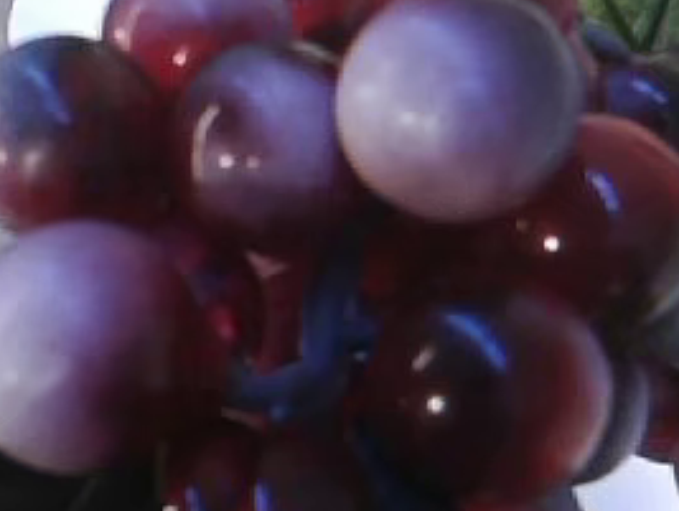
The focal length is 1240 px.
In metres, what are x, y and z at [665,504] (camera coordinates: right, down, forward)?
(0.103, 0.079, 0.413)

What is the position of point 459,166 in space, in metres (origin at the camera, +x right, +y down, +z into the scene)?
(0.009, -0.007, 0.094)

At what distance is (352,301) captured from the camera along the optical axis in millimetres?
107

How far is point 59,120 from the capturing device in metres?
0.100

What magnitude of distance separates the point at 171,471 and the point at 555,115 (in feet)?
0.136

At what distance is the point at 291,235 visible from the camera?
101 millimetres

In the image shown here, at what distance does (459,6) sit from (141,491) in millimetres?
45

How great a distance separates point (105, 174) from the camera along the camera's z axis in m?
0.102

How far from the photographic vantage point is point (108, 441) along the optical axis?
0.307 ft

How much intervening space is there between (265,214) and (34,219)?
0.064ft

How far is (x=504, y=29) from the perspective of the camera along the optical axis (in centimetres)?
9.4

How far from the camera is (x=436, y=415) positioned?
0.096 meters

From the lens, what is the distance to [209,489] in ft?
0.312

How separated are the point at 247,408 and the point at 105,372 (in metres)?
0.015

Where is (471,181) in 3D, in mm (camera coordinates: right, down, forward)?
(10, -6, 94)

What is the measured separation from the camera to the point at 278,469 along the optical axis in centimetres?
9.5

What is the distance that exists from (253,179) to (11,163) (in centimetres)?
2.0
